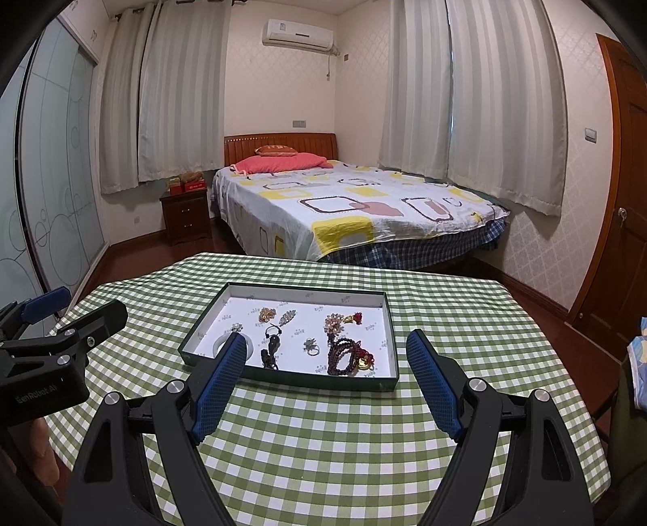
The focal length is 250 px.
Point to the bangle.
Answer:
[219,344]

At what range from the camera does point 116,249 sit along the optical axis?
190.9 centimetres

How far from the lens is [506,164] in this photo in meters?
1.166

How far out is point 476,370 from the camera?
0.328 metres

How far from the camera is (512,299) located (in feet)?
1.687

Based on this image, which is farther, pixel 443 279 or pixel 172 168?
pixel 172 168

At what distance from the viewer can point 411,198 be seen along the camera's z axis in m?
1.157

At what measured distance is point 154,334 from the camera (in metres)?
0.384

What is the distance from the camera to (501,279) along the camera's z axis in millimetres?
1483

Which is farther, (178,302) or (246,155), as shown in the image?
(246,155)

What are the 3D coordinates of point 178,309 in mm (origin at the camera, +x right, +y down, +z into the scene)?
(-318, 83, 458)

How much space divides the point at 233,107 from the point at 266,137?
20.67 inches

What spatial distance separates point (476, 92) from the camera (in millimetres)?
1145

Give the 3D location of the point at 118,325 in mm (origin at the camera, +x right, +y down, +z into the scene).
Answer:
(-125, 33, 106)

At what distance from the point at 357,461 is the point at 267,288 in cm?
36.2

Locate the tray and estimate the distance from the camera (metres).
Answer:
[283,376], 0.308 metres

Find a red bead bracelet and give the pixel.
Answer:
(344, 356)

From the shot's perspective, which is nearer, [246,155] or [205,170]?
[205,170]

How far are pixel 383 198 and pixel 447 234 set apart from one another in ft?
1.111

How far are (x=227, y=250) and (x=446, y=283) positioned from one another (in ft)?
5.699
